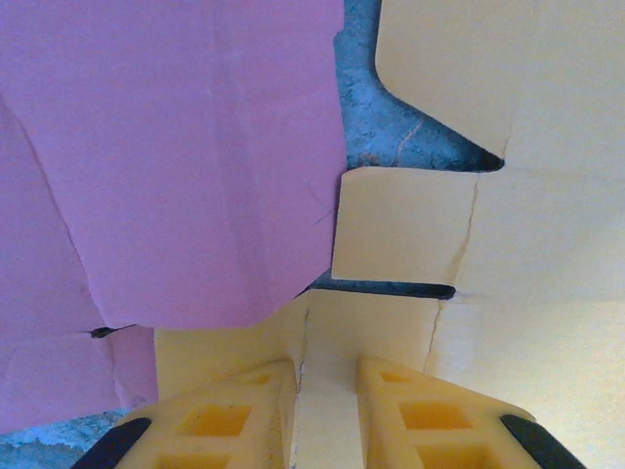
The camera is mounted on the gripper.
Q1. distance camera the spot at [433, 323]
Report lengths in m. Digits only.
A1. 0.088

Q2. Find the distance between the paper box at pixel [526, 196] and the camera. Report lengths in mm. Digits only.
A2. 77

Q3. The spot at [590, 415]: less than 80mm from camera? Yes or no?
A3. No

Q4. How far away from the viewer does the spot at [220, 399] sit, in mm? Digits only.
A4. 71

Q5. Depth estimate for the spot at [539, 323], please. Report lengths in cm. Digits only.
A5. 9.1

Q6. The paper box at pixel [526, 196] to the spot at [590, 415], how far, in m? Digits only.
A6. 0.075

